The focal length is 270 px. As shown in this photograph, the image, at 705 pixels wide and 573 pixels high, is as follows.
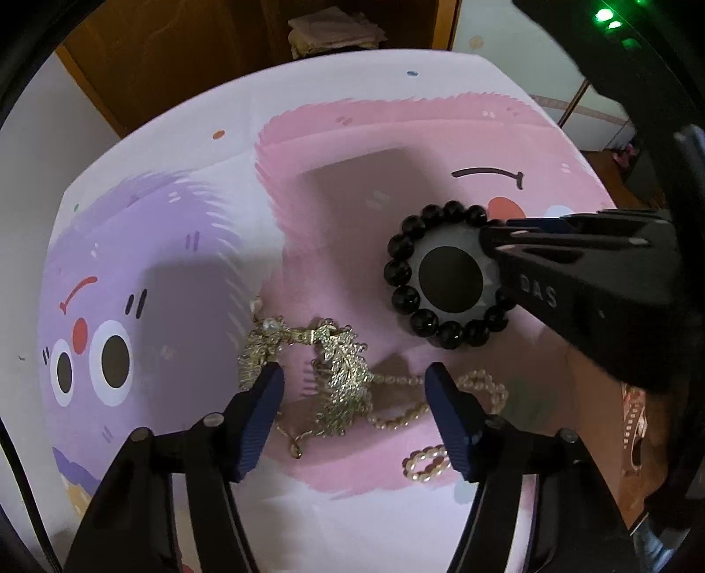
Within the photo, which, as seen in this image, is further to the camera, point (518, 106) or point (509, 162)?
point (518, 106)

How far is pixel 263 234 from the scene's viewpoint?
16.2 centimetres

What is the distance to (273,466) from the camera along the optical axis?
125mm

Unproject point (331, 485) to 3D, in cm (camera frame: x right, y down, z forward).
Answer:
(-1.1, 10.1, 12.2)

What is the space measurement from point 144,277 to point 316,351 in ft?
0.47

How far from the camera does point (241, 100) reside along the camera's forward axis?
0.21 metres

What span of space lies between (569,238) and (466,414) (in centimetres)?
7.1

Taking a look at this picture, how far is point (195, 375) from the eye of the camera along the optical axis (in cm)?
13.9

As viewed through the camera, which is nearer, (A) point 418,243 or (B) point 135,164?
(A) point 418,243

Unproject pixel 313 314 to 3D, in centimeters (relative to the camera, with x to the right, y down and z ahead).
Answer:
(-2.1, 0.9, 14.7)

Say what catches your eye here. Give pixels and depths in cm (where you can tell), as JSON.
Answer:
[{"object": "bead bracelet", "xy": [445, 275]}, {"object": "tray", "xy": [635, 423]}, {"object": "table", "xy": [352, 102], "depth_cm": 19.7}, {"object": "pearl necklace", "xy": [397, 423]}, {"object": "hair comb", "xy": [341, 378], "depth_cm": 12.5}]

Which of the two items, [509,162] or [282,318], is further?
[509,162]

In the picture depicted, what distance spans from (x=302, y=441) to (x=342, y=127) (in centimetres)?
22.2

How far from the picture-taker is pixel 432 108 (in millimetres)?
194

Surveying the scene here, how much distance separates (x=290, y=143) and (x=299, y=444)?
20.8cm

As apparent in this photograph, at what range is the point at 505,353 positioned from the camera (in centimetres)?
13.8

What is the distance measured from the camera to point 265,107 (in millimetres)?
200

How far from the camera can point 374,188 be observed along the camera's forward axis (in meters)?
0.17
